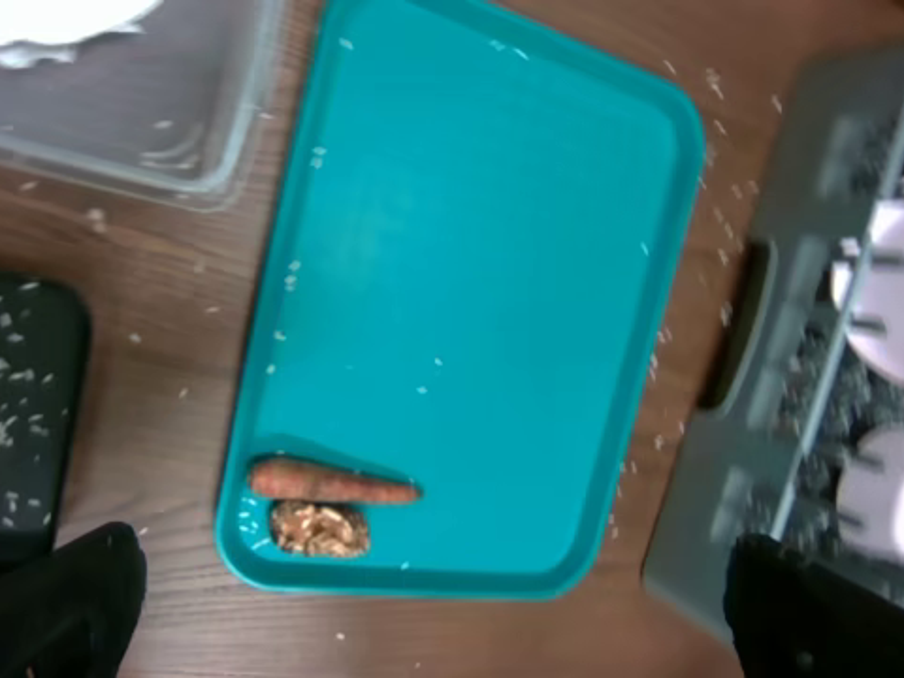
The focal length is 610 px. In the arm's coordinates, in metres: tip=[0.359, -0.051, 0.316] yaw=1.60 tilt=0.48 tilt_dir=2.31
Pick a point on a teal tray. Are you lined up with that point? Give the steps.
Teal tray: pixel (496, 162)
Spot straight below the gripper: (248, 321)
Offset right in the picture ≈ 0.170 m
Offset up in the picture ≈ 0.108 m
Picture right, in the arm's axes = (cos(yaw), sin(yaw)) = (cos(1.60), sin(1.60)) = (-0.029, 1.000)
Picture up, in the arm's axes = (-sin(yaw), cos(yaw)) = (-1.000, -0.029)
Move = offset right × picture right + offset up × picture up = 0.170 × (-0.029, 1.000) + 0.108 × (-1.000, -0.029) = (-0.113, 0.167) m
Goal = tip + move = (0.359, -0.051) + (-0.113, 0.167) = (0.246, 0.116) m
Length of the move = √((-0.113)² + 0.167²) = 0.202 m
Lined up (within 0.02 m)? 0.202 ≥ 0.02, so no
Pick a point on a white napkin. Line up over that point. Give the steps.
White napkin: pixel (10, 34)
Spot straight below the gripper: (248, 321)
Offset right in the picture ≈ -0.108 m
Offset up in the picture ≈ 0.146 m
Picture right, in the arm's axes = (cos(yaw), sin(yaw)) = (cos(1.60), sin(1.60)) = (-0.029, 1.000)
Picture up, in the arm's axes = (-sin(yaw), cos(yaw)) = (-1.000, -0.029)
Move = offset right × picture right + offset up × picture up = -0.108 × (-0.029, 1.000) + 0.146 × (-1.000, -0.029) = (-0.143, -0.112) m
Goal = tip + move = (0.359, -0.051) + (-0.143, -0.112) = (0.216, -0.163) m
Length of the move = √((-0.143)² + (-0.112)²) = 0.182 m
Lined up to begin with (within 0.02 m)? 0.182 ≥ 0.02, so no
